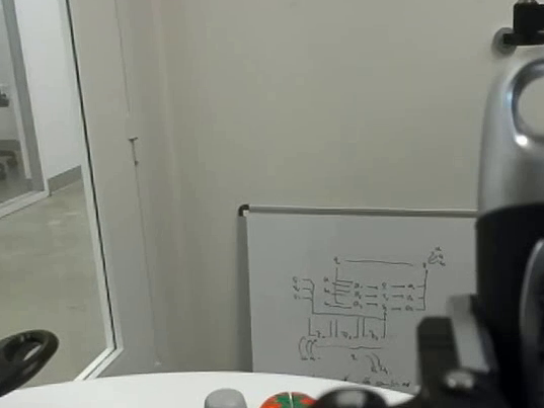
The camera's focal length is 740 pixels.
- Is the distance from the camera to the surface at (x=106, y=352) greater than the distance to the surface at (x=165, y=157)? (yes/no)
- no
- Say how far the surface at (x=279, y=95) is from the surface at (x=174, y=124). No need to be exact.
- 0.3 m
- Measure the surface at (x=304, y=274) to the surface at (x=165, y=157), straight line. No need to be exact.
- 0.5 m
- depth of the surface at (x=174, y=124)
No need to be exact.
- 2.0 m
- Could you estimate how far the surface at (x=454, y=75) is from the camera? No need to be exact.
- 1.8 m
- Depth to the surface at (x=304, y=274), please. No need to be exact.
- 2.1 m
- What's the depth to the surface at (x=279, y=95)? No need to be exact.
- 1.9 m
